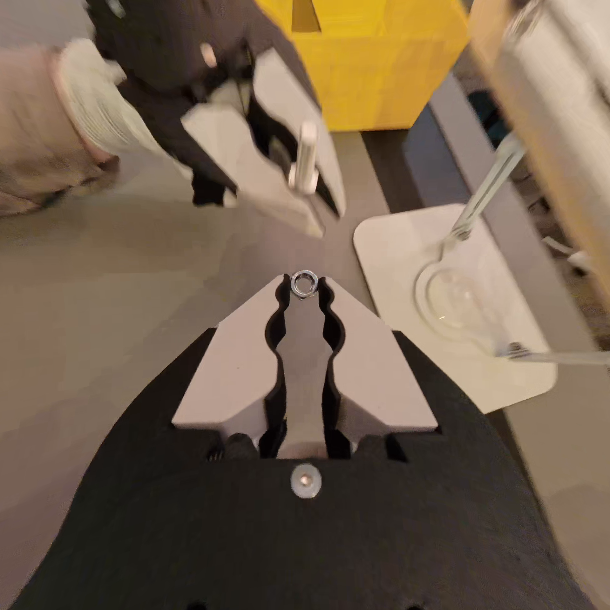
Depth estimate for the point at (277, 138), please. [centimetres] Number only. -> 15.6
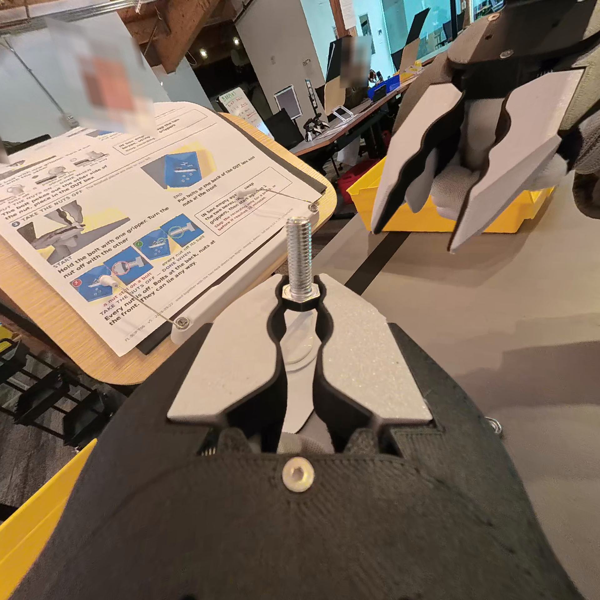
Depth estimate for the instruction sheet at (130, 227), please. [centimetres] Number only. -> 26.3
